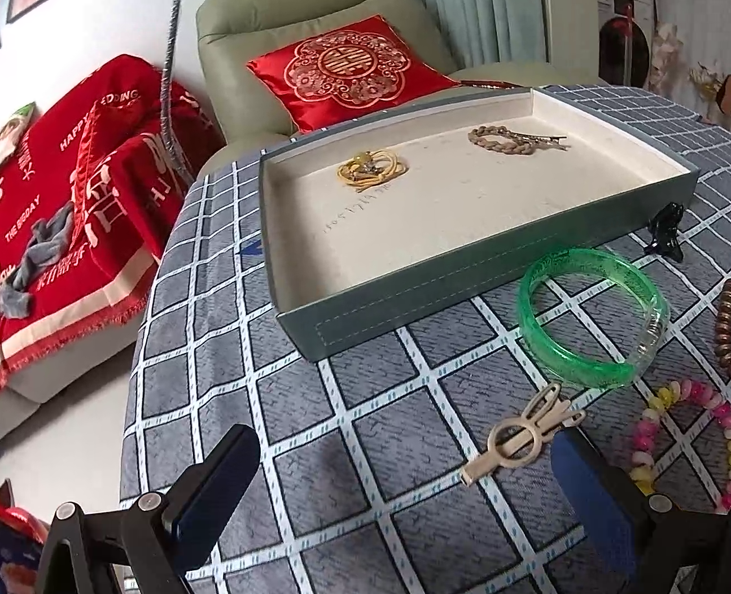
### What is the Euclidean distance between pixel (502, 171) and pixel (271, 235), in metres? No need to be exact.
0.17 metres.

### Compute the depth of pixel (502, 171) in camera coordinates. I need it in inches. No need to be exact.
9 inches.

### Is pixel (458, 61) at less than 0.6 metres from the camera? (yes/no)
No.

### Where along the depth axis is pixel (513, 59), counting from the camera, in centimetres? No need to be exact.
84 centimetres.

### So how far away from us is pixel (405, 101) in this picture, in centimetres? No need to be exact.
72 centimetres.

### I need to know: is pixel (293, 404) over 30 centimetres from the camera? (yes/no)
No.

